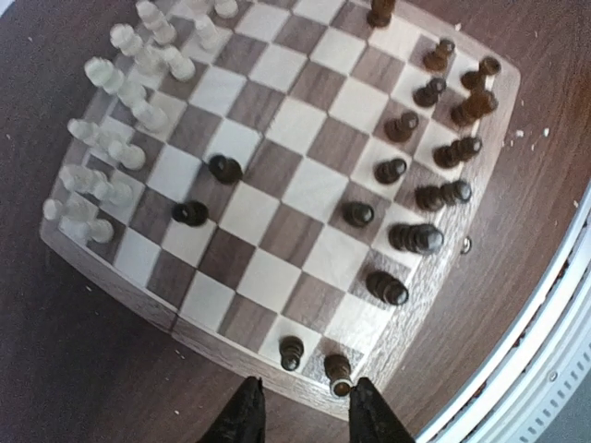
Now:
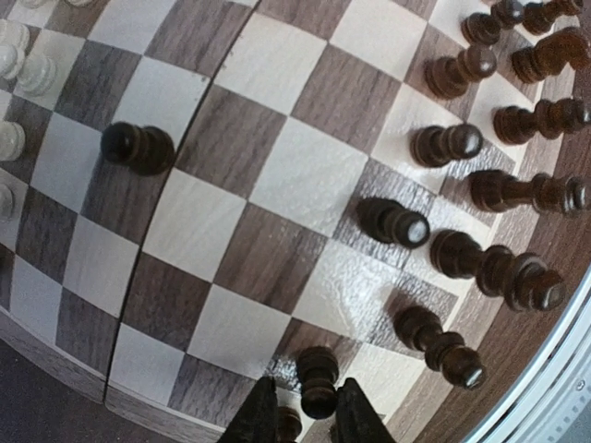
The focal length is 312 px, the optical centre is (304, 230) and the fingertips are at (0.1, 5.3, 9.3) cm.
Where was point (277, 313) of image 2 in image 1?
[293, 267]
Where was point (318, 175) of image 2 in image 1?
[320, 189]
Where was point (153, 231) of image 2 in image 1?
[226, 215]
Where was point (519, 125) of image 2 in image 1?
[445, 155]
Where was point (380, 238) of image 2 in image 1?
[356, 225]
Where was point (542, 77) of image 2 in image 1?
[470, 121]
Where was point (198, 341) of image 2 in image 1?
[244, 284]
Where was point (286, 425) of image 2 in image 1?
[291, 352]
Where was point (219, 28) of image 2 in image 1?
[266, 104]
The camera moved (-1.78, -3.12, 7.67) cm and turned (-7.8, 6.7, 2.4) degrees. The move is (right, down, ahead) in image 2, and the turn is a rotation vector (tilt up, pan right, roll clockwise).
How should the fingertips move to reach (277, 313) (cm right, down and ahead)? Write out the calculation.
In image 1: (293, 267)
Lens distortion: small
With the camera's turn undone = (293, 267) rotated by (7.8, -6.7, -2.4) degrees = (257, 226)
Disparity in y = 226 − 313 = -87 px
Pixels from centre = 226 − 230 = -4 px
Depth = (focal length × move down − pixels from centre × move ahead) ÷ disparity = (312 × (-3.12) − (-4) × 7.67) ÷ (-87) = (-973.44 − (-30.68)) ÷ (-87) = -942.76 ÷ (-87) = 10.8 cm
Right of the camera = (x − centre x) × depth ÷ focal length = (277 − 304) × 10.8 ÷ 312 = -0.9 cm
Down from the camera = (y − centre y) × depth ÷ focal length = (313 − 230) × 10.8 ÷ 312 = 2.9 cm
From the fingertips = (right, down, depth) − fingertips = (-0.9, 2.9, 10.8) − (0.1, 5.3, 9.3) = (-1.0, -2.4, 1.5) cm
Is that point where the fingertips would close? no
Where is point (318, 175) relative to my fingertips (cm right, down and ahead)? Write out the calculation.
In image 1: (320, 189)
Lens distortion: small
With the camera's turn undone = (320, 189) rotated by (7.8, -6.7, -2.4) degrees = (281, 145)
Disparity in x = 281 − 318 = -37 px
Pixels from centre = 281 − 304 = -23 px
Depth = (focal length × move right − pixels from centre × move ahead) ÷ disparity = (312 × (-1.78) − (-23) × 7.67) ÷ (-37) = (-555.36 − (-176.41)) ÷ (-37) = -378.95 ÷ (-37) = 10.2 cm
Right of the camera = (x − centre x) × depth ÷ focal length = (318 − 304) × 10.2 ÷ 312 = 0.5 cm
Down from the camera = (y − centre y) × depth ÷ focal length = (175 − 230) × 10.2 ÷ 312 = -1.8 cm
From the fingertips = (right, down, depth) − fingertips = (0.5, -1.8, 10.2) − (0.1, 5.3, 9.3) = (0.4, -7.1, 0.9) cm
Is that point where the fingertips would close? no
